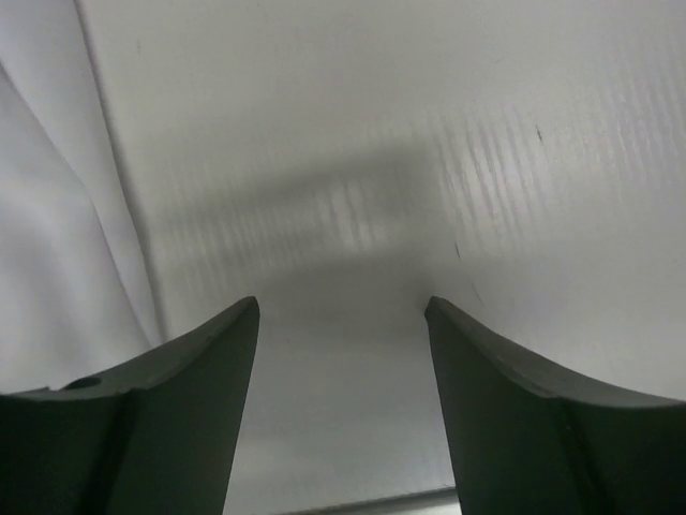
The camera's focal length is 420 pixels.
The depth of the white t-shirt at x=54, y=268 is 178 millimeters.
From the lens, the spot at pixel x=645, y=114 is about 150 millimeters away.
The range from the camera to the spot at pixel x=656, y=88 is 149 millimeters.
From the lens, the spot at pixel x=109, y=477 is about 61 millimeters away.
The spot at pixel x=464, y=164 appears at a camera distance of 158 millimeters.
The spot at pixel x=611, y=397 is at a depth of 67 millimeters.
From the lens, the spot at pixel x=78, y=224 is about 175 millimeters away.
The camera is separated from the spot at pixel x=12, y=197 by 177 millimeters.
